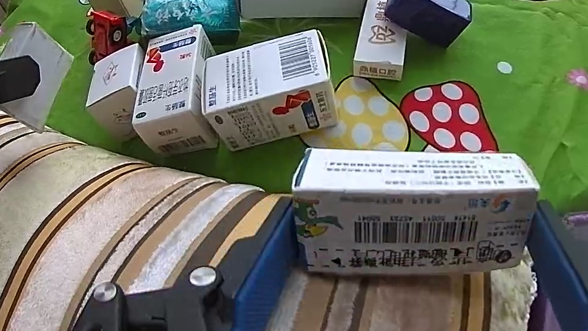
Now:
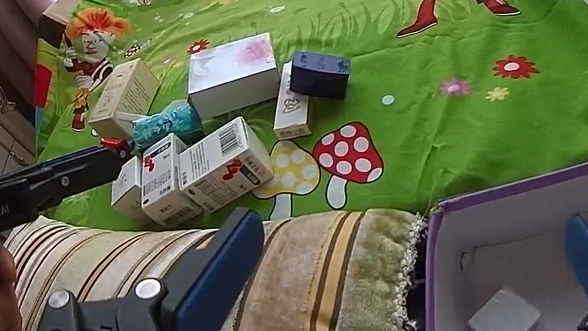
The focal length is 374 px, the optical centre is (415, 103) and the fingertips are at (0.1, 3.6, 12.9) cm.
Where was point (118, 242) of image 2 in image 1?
[100, 167]
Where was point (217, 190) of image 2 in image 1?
[256, 125]
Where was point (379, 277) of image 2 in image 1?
[518, 314]
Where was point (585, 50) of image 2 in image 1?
out of view
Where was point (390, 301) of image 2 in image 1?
out of view
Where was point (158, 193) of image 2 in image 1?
[163, 108]
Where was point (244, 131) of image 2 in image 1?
[323, 53]
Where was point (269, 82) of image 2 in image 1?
out of view
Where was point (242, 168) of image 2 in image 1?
[306, 104]
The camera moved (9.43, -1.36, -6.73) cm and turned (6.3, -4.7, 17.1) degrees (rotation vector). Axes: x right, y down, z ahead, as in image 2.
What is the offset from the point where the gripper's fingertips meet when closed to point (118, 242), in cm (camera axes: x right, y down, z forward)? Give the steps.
In image 1: (100, 167)
Lens distortion: too large to triangulate
Estimated depth ~ 20.1 cm
Right of the camera ~ -22.6 cm
Down from the camera ~ 10.6 cm
From the fingertips = (right, down, depth) - fingertips = (-22.6, 10.6, 20.1) - (0.1, 3.6, 12.9) = (-22.7, 7.0, 7.2) cm
Is that point where the fingertips would close? no
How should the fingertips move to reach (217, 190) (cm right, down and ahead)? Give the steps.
In image 1: (256, 125)
Lens distortion: too large to triangulate
Estimated depth ~ 25.5 cm
Right of the camera ~ -15.4 cm
Down from the camera ~ 6.8 cm
From the fingertips = (right, down, depth) - fingertips = (-15.4, 6.8, 25.5) - (0.1, 3.6, 12.9) = (-15.5, 3.2, 12.6) cm
Is that point where the fingertips would close? no
